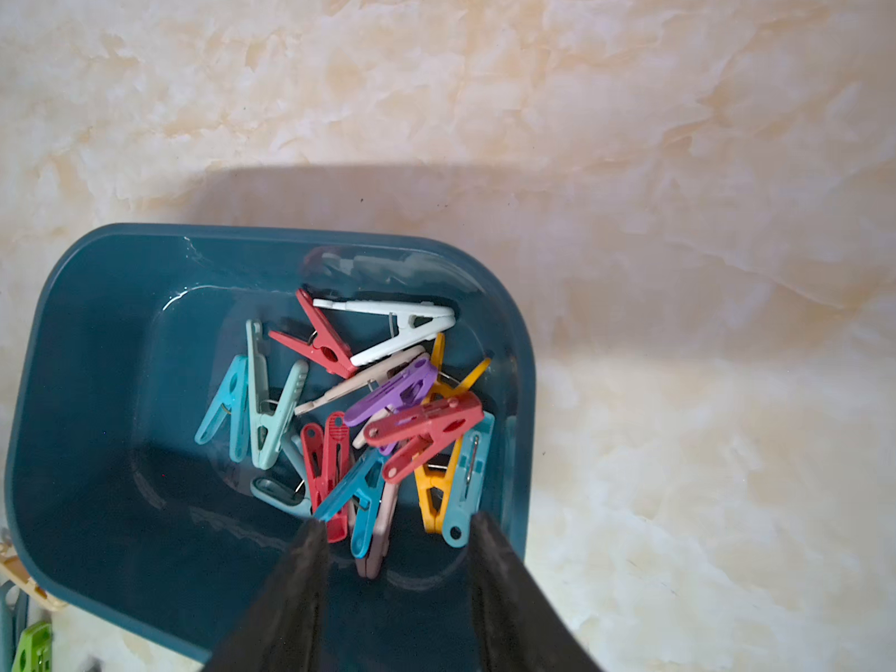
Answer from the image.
Is the gripper going to be short of the red clothespin at (327,351) even after moving 5.3 centimeters in the direction it points?
A. No B. Yes
-> B.
Need to know: does aligning with the red clothespin at (327,351) require a leftward move of the jaws?
A. Yes B. No
-> A.
left or right for the blue clothespin at (229,400)
A. right B. left
-> B.
How far in front of the end effector tip, along its axis, is the blue clothespin at (229,400)?
A. 6.1 centimeters B. 11.5 centimeters
-> B.
